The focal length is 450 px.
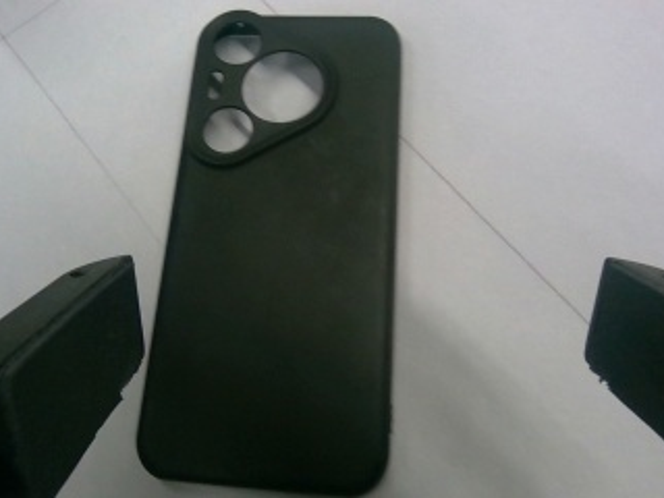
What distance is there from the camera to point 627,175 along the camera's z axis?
0.523ft

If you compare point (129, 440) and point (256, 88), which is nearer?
point (129, 440)

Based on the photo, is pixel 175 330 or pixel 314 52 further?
pixel 314 52

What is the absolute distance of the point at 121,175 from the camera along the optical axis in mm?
168

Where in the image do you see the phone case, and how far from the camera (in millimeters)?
(287, 258), 147 millimeters

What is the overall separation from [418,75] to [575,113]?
5.9cm

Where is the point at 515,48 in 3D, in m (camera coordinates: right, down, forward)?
(0.070, -0.077, 0.174)

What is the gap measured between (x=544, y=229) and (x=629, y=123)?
5.2cm

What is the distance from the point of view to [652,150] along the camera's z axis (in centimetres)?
16.1

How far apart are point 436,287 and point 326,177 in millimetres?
53

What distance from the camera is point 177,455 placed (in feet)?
0.439

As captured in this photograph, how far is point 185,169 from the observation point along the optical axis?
0.158 meters

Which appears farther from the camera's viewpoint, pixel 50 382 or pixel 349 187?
pixel 349 187

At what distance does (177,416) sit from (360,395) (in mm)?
56

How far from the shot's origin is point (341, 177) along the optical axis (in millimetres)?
154

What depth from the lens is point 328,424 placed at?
134mm

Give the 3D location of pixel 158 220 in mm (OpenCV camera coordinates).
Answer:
(-63, -10, 163)

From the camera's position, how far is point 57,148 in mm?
172
